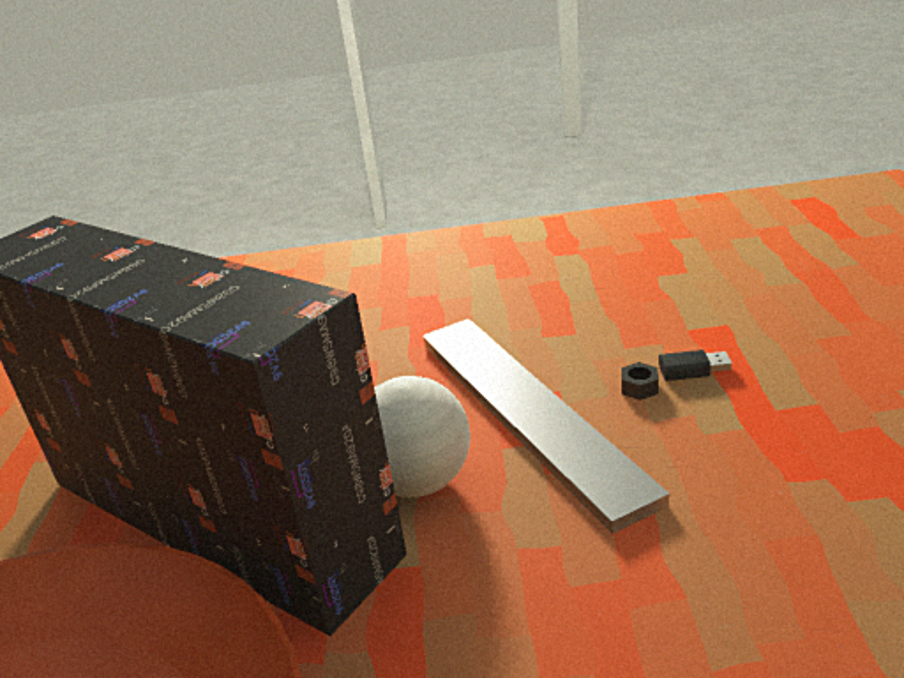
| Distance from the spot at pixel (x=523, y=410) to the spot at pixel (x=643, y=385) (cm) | 6 |
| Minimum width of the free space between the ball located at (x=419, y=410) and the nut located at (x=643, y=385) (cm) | 10 |
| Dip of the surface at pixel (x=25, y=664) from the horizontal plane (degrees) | 0 |
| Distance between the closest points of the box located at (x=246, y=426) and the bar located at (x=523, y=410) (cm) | 8 |
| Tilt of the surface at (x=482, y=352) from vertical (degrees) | 90 |
